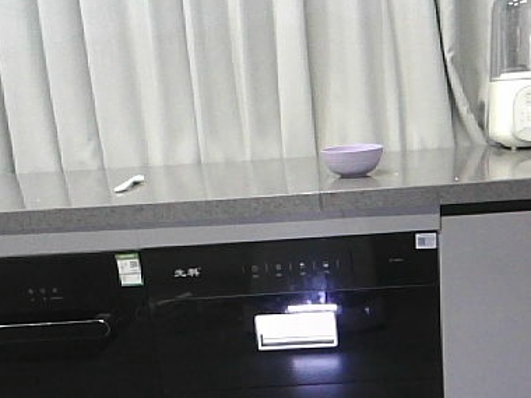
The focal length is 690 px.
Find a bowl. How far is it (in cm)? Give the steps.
Location: (351, 159)
Endpoints: (323, 160), (377, 160)
Size in pixels = 377 - 323 = 54 px
Actual size ~ 11.3 cm
Depth = focal length * actual size / size in pixels = 690 * 11.3 / 54 = 144.4 cm
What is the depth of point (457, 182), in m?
1.306
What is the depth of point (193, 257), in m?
1.370
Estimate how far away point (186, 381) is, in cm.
145.8
